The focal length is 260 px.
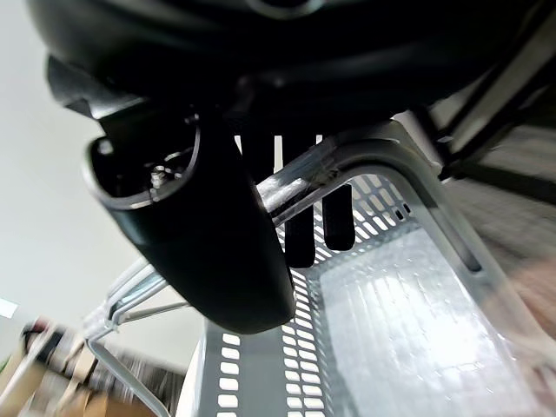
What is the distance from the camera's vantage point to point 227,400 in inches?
9.37

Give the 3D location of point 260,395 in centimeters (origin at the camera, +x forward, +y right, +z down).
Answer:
(25.7, -1.6, 17.5)

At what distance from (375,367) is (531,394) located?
0.139 m

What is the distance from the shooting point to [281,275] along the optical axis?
0.077m

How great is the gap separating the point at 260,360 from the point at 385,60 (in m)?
0.290

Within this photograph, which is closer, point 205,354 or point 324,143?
point 324,143

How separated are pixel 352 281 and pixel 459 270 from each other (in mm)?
266

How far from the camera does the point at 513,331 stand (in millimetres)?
104

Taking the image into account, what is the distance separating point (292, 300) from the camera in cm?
8.7

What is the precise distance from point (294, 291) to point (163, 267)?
0.153 ft

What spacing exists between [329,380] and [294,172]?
1.068 feet

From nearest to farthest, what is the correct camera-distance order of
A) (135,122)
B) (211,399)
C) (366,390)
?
(135,122) → (211,399) → (366,390)

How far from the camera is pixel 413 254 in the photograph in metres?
0.304

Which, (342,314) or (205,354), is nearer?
(205,354)

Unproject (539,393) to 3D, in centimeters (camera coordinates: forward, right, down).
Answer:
(15.5, 16.1, 10.8)

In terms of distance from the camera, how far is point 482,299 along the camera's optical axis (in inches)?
4.09

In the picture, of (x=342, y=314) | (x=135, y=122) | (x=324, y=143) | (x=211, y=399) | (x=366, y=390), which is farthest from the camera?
(x=342, y=314)

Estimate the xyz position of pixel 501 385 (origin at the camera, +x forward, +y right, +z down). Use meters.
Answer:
(0.233, 0.204, 0.152)

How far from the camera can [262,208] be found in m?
0.068

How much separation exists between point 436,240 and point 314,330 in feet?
0.985

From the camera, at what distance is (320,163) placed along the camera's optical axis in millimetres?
84

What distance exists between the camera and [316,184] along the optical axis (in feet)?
0.279
